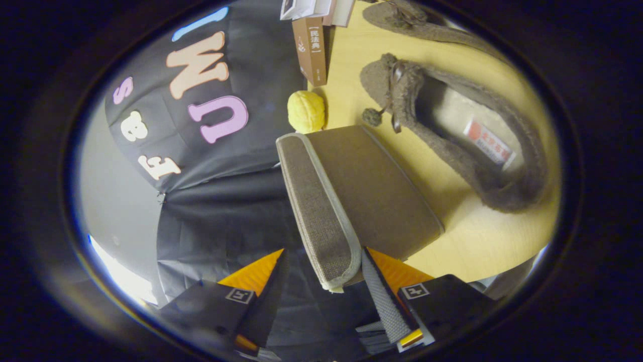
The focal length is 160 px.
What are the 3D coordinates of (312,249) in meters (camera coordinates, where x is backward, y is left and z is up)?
(-0.140, 0.012, -0.065)

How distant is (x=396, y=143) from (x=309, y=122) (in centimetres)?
31.9

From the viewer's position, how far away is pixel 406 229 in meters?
0.166

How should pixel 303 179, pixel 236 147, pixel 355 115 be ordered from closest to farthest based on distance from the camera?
pixel 303 179, pixel 355 115, pixel 236 147

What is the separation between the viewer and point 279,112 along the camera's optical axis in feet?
2.731

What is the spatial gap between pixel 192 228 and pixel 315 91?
1.117 m

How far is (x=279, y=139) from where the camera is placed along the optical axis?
0.831 ft

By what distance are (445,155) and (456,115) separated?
7.1 cm

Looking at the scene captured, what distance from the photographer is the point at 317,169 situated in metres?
0.200

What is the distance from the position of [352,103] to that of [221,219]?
978 millimetres

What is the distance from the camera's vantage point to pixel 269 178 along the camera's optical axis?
42.13 inches

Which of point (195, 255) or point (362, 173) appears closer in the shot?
point (362, 173)

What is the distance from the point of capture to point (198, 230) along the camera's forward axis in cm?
77.0

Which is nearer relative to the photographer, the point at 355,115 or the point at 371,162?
the point at 371,162

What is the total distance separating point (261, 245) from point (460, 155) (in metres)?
0.887

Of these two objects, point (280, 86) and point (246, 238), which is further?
point (246, 238)

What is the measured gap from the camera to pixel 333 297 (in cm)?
55.7

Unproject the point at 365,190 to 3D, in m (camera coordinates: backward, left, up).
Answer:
(-0.197, -0.048, -0.005)

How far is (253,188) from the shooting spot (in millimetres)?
1033

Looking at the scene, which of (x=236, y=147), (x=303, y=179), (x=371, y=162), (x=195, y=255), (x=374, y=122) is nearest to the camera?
(x=374, y=122)

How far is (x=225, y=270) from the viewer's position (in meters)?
0.632

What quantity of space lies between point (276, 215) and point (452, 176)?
89.6 centimetres

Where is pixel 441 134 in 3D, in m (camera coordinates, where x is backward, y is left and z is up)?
(-0.142, -0.129, 0.068)
